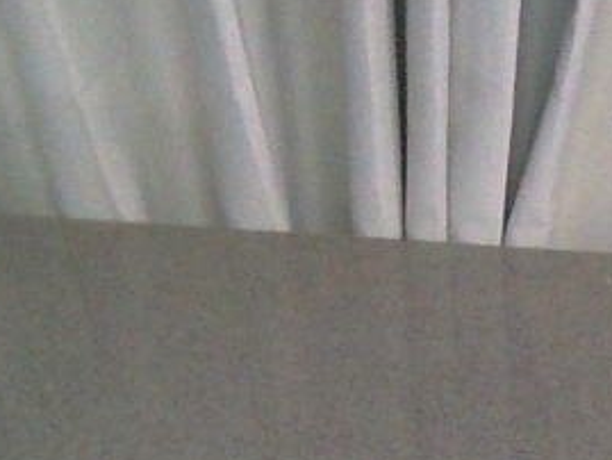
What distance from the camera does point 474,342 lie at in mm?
534

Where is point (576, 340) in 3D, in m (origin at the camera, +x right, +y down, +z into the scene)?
(0.161, 0.065, 0.524)

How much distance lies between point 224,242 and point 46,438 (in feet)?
0.78

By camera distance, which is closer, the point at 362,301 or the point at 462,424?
the point at 462,424

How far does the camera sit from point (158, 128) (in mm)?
720

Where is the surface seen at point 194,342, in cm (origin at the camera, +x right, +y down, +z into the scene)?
(-6.7, 7.0, 56.8)

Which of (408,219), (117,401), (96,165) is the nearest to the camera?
(117,401)

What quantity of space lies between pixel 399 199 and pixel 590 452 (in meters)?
0.28

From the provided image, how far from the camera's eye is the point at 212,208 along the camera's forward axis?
0.73m

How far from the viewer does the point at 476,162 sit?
61.2 centimetres

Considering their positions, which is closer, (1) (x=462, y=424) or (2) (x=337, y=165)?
(1) (x=462, y=424)

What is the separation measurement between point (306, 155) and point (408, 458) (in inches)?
11.59

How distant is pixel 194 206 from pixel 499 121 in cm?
26.4

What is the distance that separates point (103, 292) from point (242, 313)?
106 millimetres

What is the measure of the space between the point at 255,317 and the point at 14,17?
278mm

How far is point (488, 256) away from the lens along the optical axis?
0.63 meters

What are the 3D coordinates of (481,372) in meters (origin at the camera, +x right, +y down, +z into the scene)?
(0.100, 0.081, 0.506)

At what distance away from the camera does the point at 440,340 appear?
0.54 metres

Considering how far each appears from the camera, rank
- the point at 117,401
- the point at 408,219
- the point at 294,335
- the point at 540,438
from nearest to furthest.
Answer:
1. the point at 540,438
2. the point at 117,401
3. the point at 294,335
4. the point at 408,219

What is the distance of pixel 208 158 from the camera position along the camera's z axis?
2.341 ft

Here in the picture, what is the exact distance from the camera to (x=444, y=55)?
22.76 inches

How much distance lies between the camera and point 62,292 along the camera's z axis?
645mm

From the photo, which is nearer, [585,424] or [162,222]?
[585,424]
